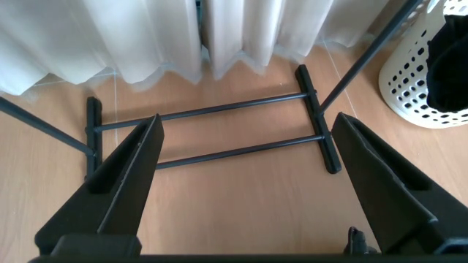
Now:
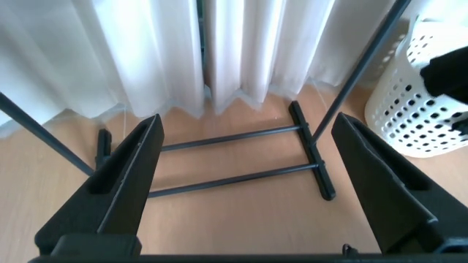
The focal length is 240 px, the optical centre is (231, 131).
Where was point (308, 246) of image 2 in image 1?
[310, 220]
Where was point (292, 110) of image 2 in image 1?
[299, 75]
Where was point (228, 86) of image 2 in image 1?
[228, 48]
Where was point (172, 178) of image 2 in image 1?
[169, 150]
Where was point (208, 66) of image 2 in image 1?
[205, 24]
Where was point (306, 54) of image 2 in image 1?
[319, 10]
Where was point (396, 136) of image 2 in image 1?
[412, 107]
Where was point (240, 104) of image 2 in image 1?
[241, 67]
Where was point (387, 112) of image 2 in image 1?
[406, 80]
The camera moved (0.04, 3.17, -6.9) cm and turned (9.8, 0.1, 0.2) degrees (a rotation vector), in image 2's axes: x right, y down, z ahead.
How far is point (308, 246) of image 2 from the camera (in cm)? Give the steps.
Match in image 1: (310, 220)
Lens distortion: small
Without the rotation = (310, 220) rotated by (-9.8, -0.1, -0.2) degrees = (317, 270)
Parallax in y = 270 - 246 = 24 px
Pixels from centre = 270 - 131 = 139 px
Depth = (focal length * move down - pixels from centre * move ahead) / parallax = (240 * 3.17 - 139 * (-6.9)) / 24 = (760.8 - (-959.1)) / 24 = 1719.9 / 24 = 71.7 cm
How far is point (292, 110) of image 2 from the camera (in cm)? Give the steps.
Match in image 1: (299, 75)
Lens distortion: small
Without the rotation = (299, 75) rotated by (-9.8, -0.1, -0.2) degrees = (297, 117)
Parallax in y = 117 - 110 = 7 px, too small to triangulate
Depth by eye ≈ 97.4 cm
